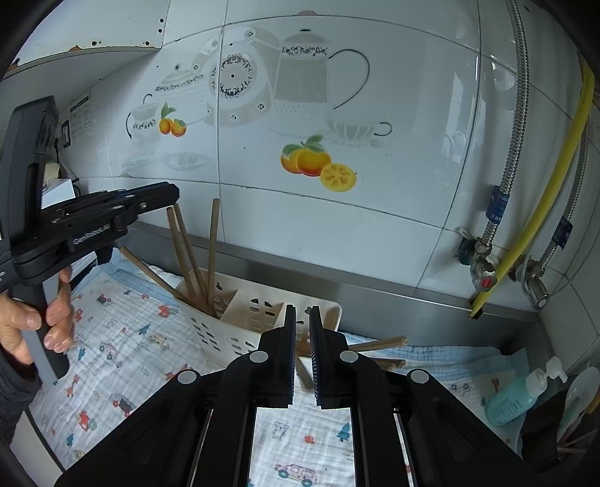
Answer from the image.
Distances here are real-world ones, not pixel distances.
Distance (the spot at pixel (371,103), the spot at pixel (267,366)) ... 27.2 cm.
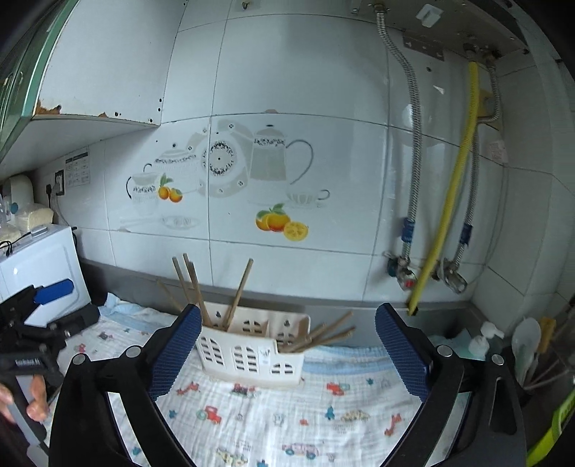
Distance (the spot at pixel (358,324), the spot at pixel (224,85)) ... 56.3 cm.
